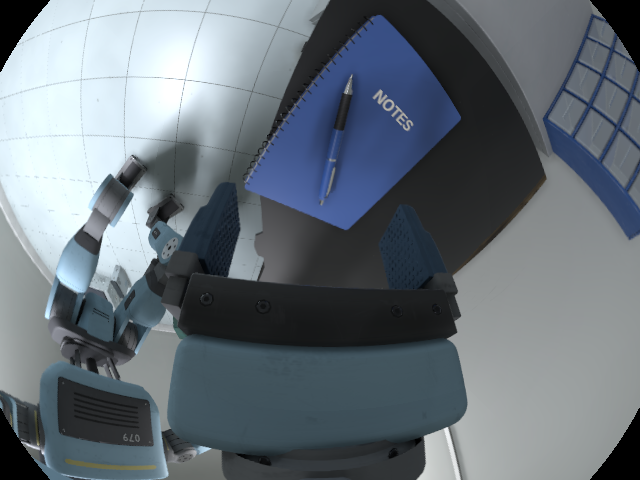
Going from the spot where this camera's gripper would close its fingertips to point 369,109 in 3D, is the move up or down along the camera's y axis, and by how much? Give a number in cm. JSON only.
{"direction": "up", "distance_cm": 10.5}

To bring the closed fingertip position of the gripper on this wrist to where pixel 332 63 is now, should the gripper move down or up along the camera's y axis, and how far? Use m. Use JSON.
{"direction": "up", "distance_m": 0.127}

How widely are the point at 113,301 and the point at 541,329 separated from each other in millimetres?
2827

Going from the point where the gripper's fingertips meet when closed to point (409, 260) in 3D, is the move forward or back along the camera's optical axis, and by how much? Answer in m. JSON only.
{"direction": "back", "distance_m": 0.022}

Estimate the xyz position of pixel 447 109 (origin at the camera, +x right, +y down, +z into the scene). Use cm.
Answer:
(13.7, -14.0, 17.6)

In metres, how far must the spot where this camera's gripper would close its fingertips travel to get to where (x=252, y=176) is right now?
0.11

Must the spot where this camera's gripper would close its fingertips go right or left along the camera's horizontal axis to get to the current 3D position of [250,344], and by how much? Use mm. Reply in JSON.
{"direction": "left", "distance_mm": 17}

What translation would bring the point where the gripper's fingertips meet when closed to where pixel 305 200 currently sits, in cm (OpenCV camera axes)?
(-1.4, -3.0, 11.0)

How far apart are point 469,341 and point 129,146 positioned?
61.66 inches

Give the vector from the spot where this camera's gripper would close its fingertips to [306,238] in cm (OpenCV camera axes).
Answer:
(-1.7, 1.2, 17.9)

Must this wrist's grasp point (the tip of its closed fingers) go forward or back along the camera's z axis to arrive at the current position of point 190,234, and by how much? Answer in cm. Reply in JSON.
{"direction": "back", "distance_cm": 5.0}

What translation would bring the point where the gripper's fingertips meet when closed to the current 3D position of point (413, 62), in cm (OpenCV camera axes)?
(8.6, -14.4, 0.5)

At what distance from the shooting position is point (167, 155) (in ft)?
2.63

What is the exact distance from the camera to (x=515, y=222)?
1.384ft

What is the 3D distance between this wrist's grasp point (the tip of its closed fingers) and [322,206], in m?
0.12

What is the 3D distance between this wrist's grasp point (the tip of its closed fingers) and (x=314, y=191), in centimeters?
11.0

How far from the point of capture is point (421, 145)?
20.9 cm

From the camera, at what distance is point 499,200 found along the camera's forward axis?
1.112ft

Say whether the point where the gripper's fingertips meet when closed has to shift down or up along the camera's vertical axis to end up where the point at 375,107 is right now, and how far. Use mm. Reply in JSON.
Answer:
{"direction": "up", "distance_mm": 107}

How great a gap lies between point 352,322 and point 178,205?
4.071ft
